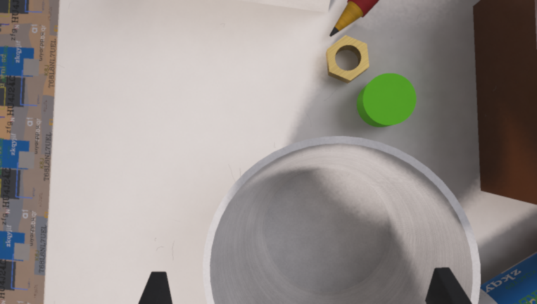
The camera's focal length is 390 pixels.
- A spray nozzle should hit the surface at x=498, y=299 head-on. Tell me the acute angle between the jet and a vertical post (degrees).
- 72°.
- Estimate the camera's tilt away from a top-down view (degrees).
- 5°.
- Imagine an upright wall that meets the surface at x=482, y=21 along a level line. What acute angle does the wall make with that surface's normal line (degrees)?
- 90°.
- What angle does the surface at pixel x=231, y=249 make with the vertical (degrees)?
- 10°.
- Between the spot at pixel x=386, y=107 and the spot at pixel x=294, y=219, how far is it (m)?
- 0.070 m.
